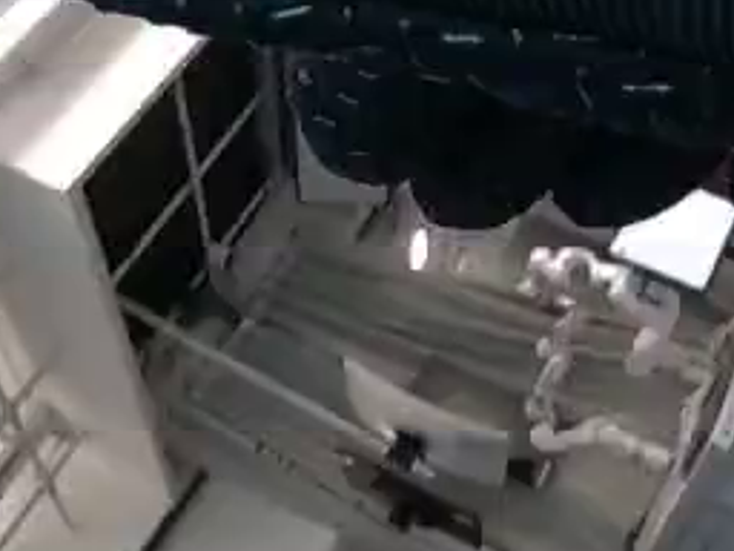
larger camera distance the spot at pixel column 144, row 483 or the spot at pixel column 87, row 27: The spot at pixel column 144, row 483.
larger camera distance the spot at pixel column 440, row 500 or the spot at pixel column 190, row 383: The spot at pixel column 190, row 383.
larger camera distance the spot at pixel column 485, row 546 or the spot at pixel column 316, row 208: The spot at pixel column 316, row 208.
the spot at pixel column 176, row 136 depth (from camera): 13.5 feet.
